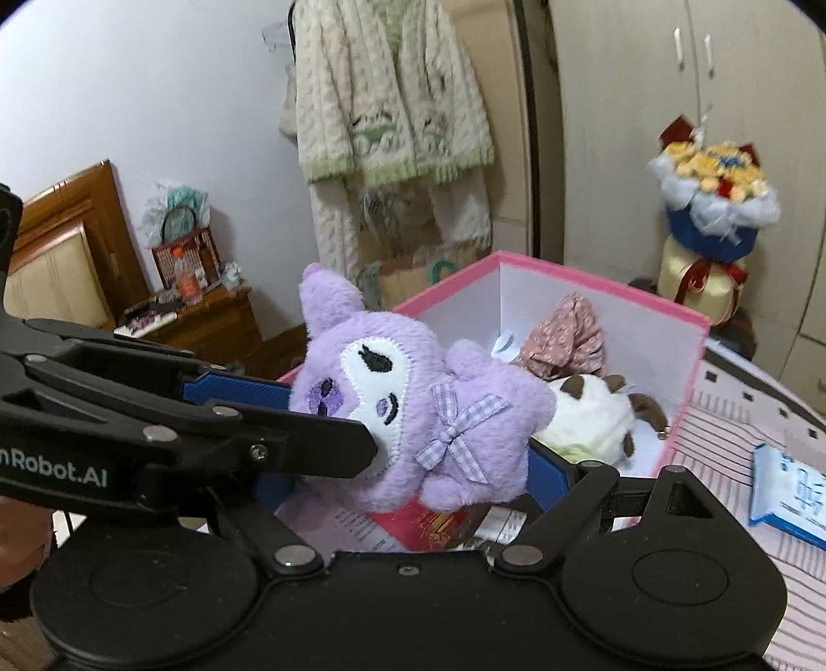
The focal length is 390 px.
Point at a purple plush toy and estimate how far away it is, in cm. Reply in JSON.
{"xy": [451, 422], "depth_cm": 13.0}
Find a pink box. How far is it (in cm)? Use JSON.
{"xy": [491, 304], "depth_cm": 36.4}
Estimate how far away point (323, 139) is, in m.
0.775
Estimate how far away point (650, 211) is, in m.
0.741
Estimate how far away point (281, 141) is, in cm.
125.5
